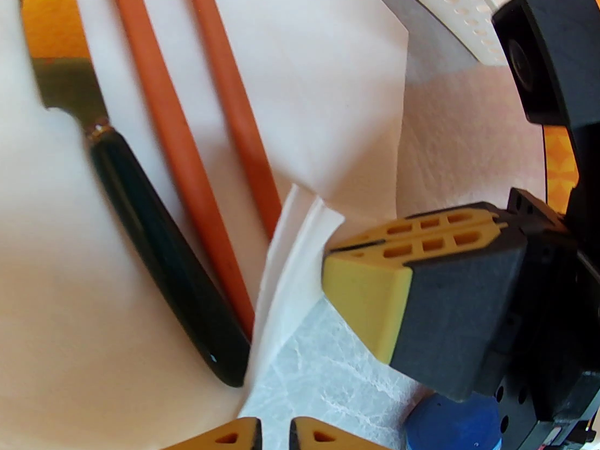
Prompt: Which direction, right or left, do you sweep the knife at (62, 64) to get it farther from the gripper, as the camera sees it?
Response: left

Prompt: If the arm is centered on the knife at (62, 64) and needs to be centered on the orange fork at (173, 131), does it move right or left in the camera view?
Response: right

